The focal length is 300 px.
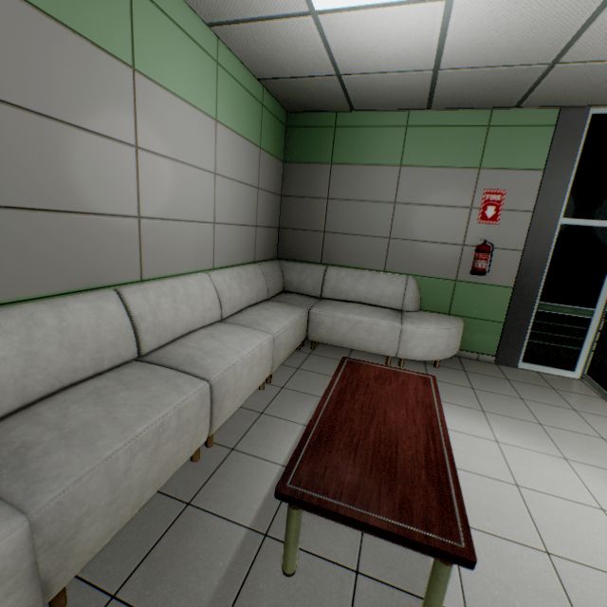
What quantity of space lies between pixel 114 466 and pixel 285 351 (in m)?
2.14

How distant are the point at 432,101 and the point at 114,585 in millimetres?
5118

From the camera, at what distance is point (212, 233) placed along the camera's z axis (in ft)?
10.8

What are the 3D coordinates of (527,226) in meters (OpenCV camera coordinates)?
(2.92, -1.00, 3.95)

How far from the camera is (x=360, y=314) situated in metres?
4.00

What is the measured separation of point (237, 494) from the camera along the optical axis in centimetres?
189

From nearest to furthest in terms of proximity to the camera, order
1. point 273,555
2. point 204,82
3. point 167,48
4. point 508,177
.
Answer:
point 273,555 < point 167,48 < point 204,82 < point 508,177

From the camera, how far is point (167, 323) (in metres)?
2.44

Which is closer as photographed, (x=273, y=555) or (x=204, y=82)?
(x=273, y=555)

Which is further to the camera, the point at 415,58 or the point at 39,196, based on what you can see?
the point at 415,58

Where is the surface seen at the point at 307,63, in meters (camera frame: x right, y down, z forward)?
(0.04, -2.48, 3.13)

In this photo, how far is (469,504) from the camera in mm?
1976

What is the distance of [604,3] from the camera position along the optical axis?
2066 mm

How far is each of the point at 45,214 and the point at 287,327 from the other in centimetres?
224

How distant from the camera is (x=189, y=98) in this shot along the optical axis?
8.67 feet

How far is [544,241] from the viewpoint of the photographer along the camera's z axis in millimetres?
3900

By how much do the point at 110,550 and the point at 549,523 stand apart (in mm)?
2529

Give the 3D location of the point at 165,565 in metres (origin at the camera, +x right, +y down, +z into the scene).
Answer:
(-0.67, 1.27, 1.47)

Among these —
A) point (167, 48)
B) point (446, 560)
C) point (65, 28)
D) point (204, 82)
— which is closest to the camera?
point (446, 560)

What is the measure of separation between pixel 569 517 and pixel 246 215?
4.00 meters

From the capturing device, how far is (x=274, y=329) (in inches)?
124

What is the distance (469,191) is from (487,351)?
2.27m

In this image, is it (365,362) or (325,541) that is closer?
(325,541)
